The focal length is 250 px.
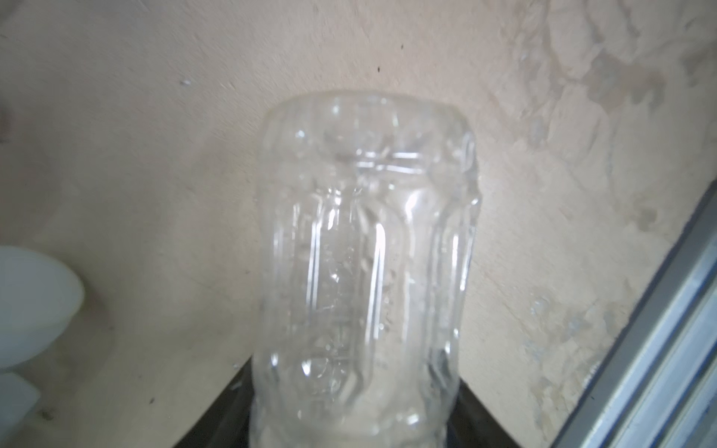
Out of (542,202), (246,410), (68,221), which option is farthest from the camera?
(542,202)

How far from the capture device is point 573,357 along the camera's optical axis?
0.14 m

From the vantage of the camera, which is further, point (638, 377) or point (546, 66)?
point (638, 377)

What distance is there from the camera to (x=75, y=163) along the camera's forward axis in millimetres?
108

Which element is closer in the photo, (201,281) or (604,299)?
(201,281)

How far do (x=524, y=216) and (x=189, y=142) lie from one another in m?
0.17

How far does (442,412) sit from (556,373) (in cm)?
10.9

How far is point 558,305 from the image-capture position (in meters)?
0.14

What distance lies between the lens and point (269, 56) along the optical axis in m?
0.11

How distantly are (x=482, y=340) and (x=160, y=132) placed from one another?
183mm

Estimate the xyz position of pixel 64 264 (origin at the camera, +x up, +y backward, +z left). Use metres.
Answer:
(-0.019, -0.107, 0.121)

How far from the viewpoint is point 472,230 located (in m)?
0.13

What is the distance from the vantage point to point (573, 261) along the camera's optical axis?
5.34 inches

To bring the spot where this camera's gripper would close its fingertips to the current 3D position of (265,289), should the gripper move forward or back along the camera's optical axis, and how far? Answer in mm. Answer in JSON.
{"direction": "forward", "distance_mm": 23}

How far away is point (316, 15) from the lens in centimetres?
11.2

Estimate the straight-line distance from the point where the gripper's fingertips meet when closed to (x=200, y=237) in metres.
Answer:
0.08

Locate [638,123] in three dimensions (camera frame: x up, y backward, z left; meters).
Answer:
(0.046, -0.132, -0.154)

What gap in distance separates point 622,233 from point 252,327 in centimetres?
20.1

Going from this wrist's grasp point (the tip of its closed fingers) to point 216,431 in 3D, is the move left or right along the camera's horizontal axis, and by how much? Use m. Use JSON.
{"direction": "left", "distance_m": 0.032}

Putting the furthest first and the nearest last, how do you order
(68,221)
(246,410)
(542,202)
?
(542,202) → (68,221) → (246,410)

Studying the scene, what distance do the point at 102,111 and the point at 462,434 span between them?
17.1 centimetres

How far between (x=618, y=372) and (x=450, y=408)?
0.15 meters

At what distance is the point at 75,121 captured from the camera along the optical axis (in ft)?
0.35

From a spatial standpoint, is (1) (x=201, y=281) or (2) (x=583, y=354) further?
(2) (x=583, y=354)

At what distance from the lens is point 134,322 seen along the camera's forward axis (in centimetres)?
11.5

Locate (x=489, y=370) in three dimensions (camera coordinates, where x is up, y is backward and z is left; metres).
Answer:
(-0.078, -0.136, -0.077)

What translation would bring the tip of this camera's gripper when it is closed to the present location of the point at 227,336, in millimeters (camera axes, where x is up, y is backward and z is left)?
(-3, -24, 57)
